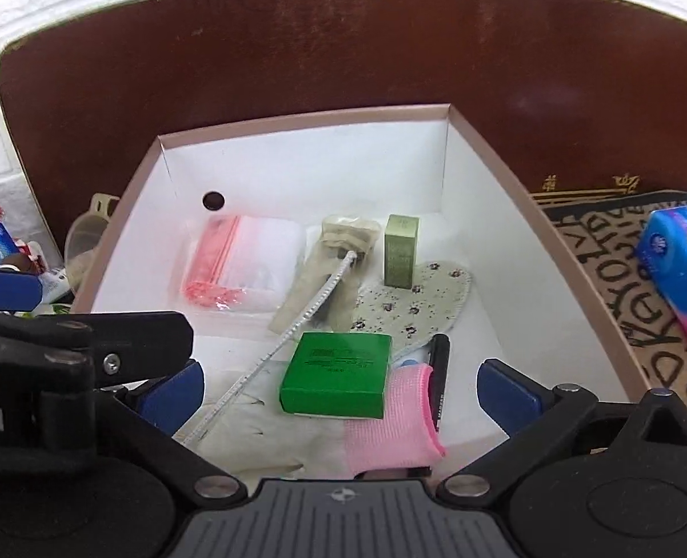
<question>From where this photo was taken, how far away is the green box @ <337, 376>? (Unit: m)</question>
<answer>Roughly 0.242 metres.</answer>
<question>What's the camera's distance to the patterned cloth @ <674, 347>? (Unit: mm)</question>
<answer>Roughly 277 millimetres from the viewpoint.</answer>
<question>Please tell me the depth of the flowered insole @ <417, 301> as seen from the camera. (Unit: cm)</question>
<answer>The camera is 33.4 centimetres from the flowered insole @ <417, 301>.</answer>
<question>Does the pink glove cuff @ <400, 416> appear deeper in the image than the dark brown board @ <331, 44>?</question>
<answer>no</answer>
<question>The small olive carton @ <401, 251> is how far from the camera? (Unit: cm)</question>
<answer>Around 31.3 centimetres.</answer>
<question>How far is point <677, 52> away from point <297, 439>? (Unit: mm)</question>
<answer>About 531 millimetres, straight-line.</answer>
